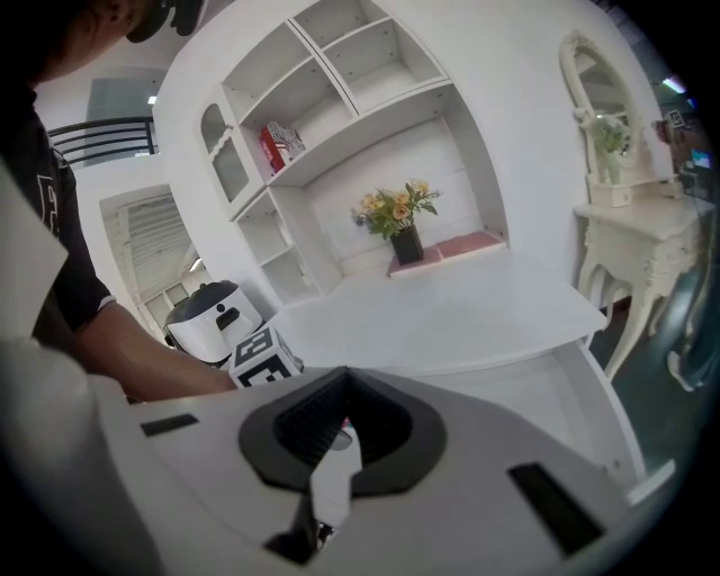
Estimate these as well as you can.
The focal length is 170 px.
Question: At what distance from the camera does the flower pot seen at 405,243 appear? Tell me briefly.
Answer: Roughly 57.0 cm.

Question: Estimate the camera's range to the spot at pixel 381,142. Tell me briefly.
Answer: Depth: 56.6 cm.

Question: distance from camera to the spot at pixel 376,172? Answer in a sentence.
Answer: It's roughly 63.3 cm from the lens.

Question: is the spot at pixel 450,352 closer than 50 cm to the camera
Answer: yes

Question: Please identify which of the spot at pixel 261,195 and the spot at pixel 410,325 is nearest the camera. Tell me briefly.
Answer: the spot at pixel 410,325

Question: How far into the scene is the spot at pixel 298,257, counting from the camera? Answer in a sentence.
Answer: I'd estimate 94.9 cm.

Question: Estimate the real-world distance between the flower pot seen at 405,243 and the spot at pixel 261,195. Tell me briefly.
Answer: About 58.4 cm.

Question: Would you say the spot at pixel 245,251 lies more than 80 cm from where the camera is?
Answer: yes

